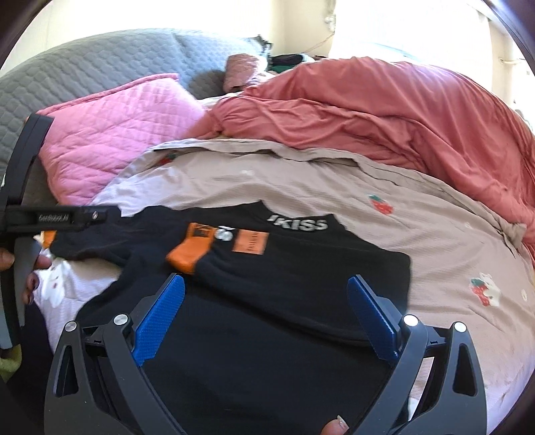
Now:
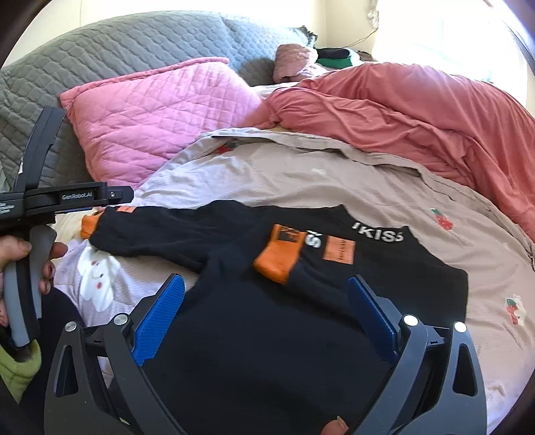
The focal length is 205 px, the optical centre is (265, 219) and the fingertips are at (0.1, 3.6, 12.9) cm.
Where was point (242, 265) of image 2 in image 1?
[160, 260]
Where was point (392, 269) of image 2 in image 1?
[308, 257]
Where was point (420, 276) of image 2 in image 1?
[345, 262]
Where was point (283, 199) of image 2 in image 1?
[207, 200]
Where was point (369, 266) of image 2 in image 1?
[282, 255]
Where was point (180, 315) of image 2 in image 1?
[100, 307]
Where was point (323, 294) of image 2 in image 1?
[226, 283]
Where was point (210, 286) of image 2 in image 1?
[130, 279]
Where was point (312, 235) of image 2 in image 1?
[223, 230]
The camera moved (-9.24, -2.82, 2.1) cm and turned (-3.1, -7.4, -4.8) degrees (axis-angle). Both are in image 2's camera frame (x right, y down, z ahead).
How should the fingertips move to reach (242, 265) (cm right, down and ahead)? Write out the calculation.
Match in image 1: (160, 260)
Lens distortion: too large to triangulate
Depth ≈ 26.8 cm
Right of the camera = (x - centre x) × depth / focal length = (242 - 265) × 26.8 / 205 = -3.0 cm
Down from the camera = (y - centre y) × depth / focal length = (265 - 219) × 26.8 / 205 = 6.0 cm
From the fingertips = (right, down, depth) - fingertips = (-3.0, 6.0, 26.8) - (0.1, 3.6, 12.9) = (-3.1, 2.4, 13.9) cm
Between the fingers? no
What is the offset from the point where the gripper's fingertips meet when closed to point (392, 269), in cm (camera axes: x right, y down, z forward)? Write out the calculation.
Match in image 1: (308, 257)
Lens distortion: too large to triangulate
Depth ≈ 25.1 cm
Right of the camera ≈ 18.4 cm
Down from the camera ≈ 7.3 cm
From the fingertips = (right, down, depth) - fingertips = (18.4, 7.3, 25.1) - (0.1, 3.6, 12.9) = (18.3, 3.7, 12.2) cm
Between the fingers? no
